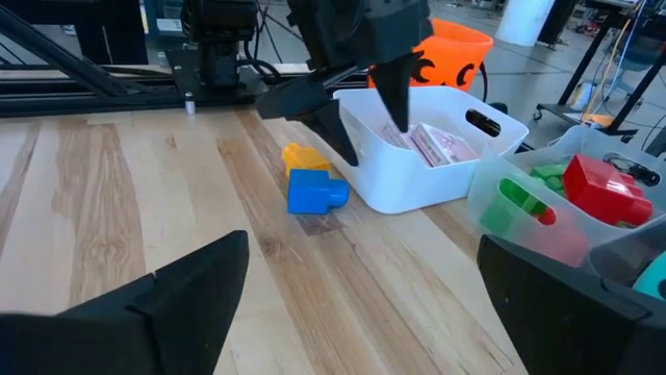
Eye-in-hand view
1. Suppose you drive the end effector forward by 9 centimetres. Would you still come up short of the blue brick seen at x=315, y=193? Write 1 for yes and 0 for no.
1
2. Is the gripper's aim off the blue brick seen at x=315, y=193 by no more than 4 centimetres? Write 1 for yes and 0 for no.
0
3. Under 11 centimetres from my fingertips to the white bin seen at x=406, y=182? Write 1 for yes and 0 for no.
0
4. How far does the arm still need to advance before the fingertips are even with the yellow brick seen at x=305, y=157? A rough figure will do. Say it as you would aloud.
Twenty-five centimetres.
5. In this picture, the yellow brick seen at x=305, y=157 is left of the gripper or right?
Left.
